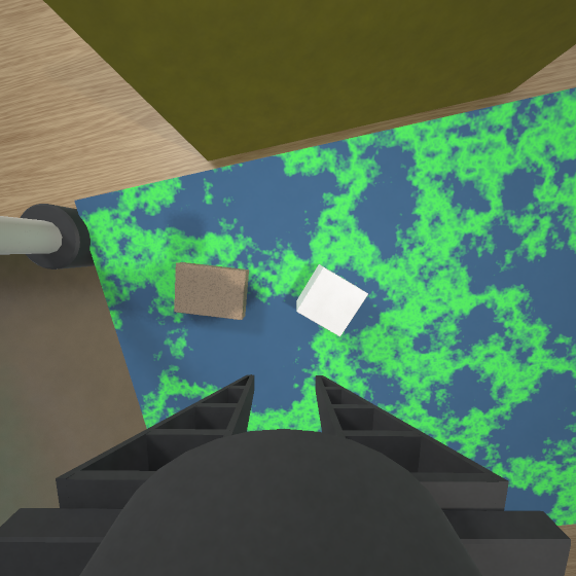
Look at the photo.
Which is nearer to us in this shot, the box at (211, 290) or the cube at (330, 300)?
The cube, by the look of it.

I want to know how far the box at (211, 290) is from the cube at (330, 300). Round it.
About 16 cm apart.

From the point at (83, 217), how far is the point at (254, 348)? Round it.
~31 cm

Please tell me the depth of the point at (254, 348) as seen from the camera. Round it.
The depth is 36 cm.

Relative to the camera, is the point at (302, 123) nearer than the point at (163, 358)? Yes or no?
no

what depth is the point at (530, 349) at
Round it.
Looks like 35 cm.

